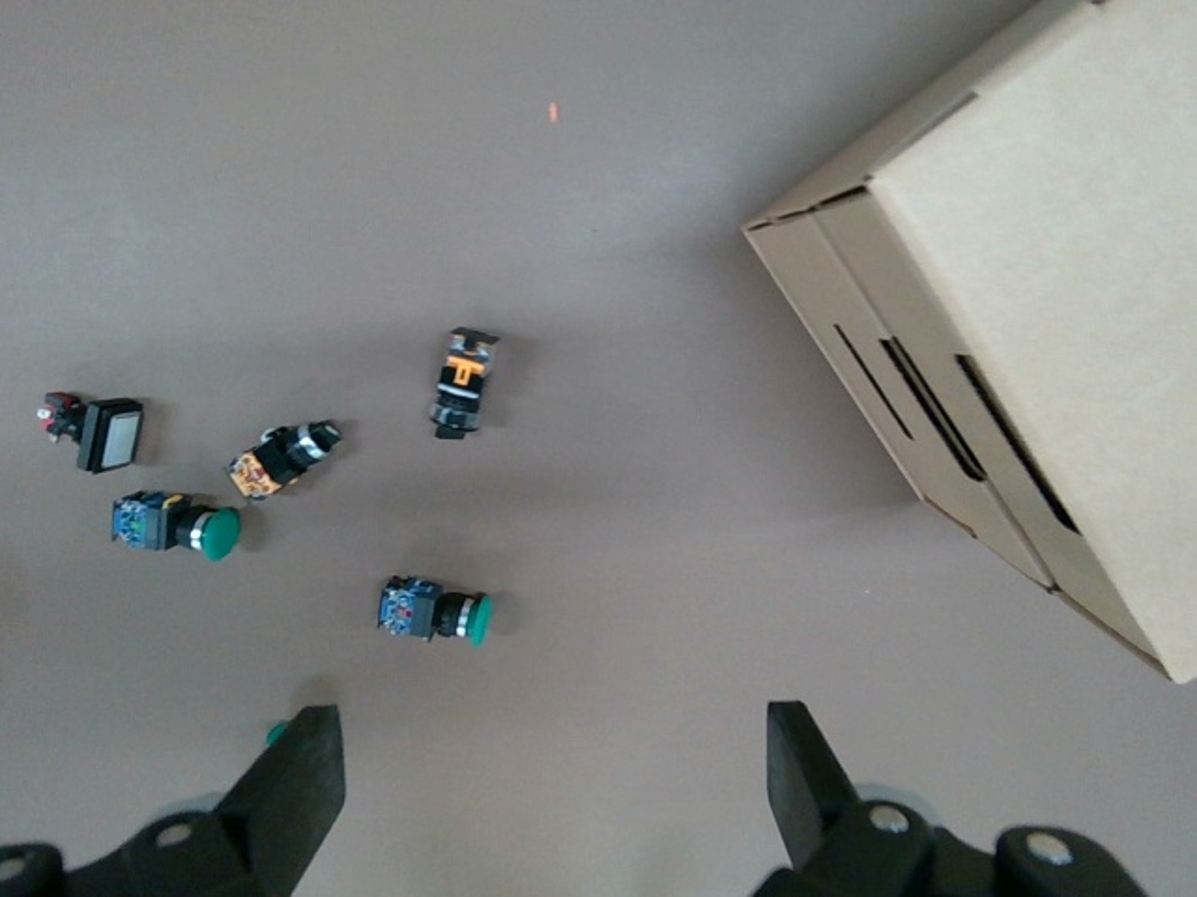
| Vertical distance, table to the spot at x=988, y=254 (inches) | 10.0 |
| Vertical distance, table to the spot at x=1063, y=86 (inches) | 10.0 |
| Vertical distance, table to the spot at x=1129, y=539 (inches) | 9.9 |
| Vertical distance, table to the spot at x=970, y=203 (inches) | 9.9 |
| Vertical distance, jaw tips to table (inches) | 14.6 |
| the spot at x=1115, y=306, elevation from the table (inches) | 10.0 |
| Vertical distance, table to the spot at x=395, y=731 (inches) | 0.0 |
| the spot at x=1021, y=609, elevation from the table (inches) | 0.0 |
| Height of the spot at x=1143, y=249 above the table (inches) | 10.0 |
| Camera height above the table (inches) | 20.3 |
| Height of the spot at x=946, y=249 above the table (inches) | 9.9 |
